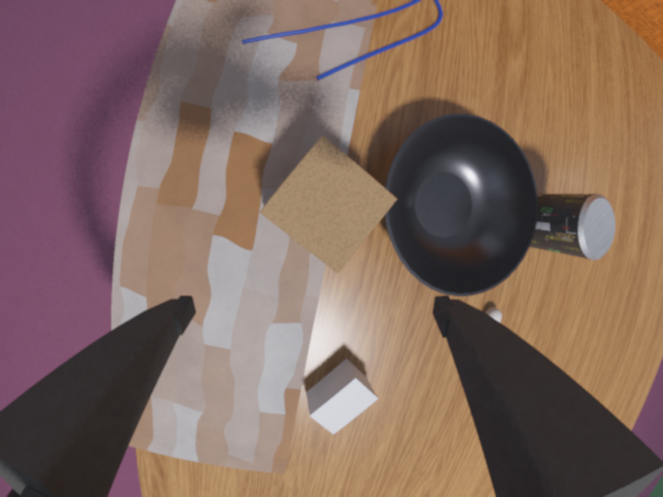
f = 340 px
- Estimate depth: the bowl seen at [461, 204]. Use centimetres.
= 36.0
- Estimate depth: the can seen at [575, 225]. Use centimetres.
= 26.5
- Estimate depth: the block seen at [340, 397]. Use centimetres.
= 32.0
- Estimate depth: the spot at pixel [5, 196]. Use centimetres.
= 78.4
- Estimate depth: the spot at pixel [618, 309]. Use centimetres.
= 44.0
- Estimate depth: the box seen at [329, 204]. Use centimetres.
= 24.7
